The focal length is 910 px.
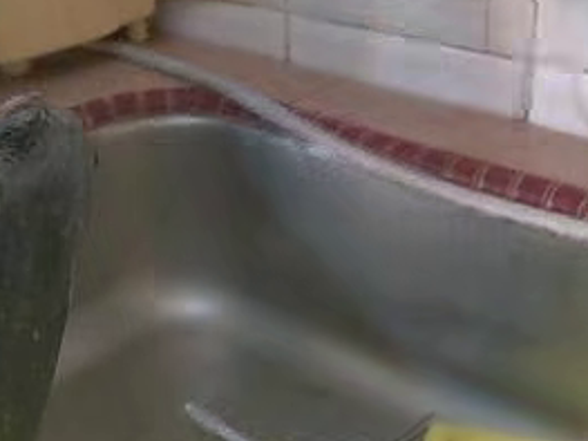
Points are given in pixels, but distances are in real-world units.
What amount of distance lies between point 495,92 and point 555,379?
164 mm

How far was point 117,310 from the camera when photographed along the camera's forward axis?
59.3 centimetres

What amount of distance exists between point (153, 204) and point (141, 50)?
11.9 cm

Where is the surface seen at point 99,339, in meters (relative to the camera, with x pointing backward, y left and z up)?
(-0.585, 0.123, -0.073)

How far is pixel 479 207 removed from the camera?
0.44m

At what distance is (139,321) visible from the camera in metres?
0.59

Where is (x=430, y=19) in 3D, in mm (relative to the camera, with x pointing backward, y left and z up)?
(-531, -82, 121)

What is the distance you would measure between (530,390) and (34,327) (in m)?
0.42

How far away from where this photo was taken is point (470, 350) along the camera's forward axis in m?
0.48

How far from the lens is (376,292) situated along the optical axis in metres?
0.52

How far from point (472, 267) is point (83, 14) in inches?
12.75

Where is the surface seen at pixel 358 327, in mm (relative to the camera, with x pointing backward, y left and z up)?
(-537, -38, -60)

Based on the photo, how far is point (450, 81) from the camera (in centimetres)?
53.7

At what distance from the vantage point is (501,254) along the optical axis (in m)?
0.45

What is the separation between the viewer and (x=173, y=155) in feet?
1.87

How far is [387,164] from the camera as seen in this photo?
1.565ft

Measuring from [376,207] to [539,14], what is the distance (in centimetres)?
13.8
